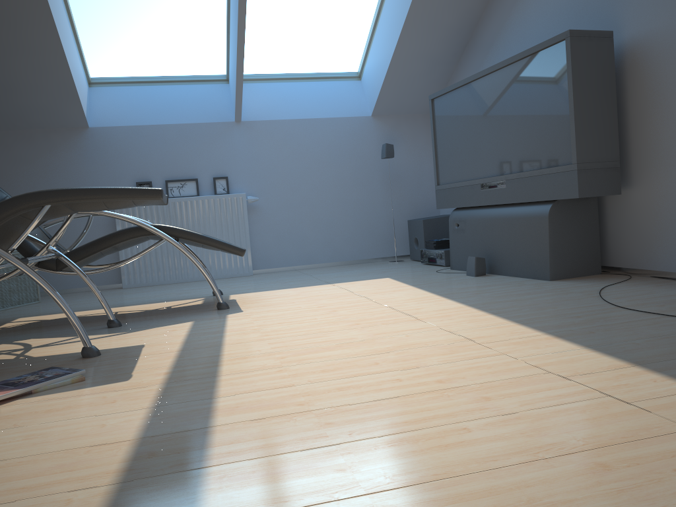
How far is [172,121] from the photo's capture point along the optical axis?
18.3ft

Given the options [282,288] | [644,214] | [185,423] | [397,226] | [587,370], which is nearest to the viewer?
[185,423]

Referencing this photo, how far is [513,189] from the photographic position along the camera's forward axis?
3.93 metres

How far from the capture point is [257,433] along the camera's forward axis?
140cm

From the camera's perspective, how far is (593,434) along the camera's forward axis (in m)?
1.23

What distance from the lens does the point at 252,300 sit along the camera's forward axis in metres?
3.82

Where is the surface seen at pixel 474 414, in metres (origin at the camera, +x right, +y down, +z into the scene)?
(0.33, 0.39, 1.41)

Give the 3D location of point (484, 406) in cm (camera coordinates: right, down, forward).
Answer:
(37, 38, 146)

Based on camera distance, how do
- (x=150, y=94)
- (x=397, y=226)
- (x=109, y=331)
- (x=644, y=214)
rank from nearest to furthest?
(x=109, y=331), (x=644, y=214), (x=150, y=94), (x=397, y=226)

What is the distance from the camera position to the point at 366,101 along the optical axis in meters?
6.10

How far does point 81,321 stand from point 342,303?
1571mm

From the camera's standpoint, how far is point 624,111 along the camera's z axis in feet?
11.5

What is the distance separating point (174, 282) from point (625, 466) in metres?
4.87

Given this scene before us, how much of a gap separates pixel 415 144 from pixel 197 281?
2637 mm

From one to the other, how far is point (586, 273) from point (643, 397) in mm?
2414

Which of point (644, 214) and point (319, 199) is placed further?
point (319, 199)

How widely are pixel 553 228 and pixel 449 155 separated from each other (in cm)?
133

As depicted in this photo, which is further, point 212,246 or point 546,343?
point 212,246

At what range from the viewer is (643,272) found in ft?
11.4

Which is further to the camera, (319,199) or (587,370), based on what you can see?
(319,199)

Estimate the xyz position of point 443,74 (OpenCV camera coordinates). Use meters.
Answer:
(1.01, -1.72, 5.63)

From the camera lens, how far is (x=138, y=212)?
5391mm

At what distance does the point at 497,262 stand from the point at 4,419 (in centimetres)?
323
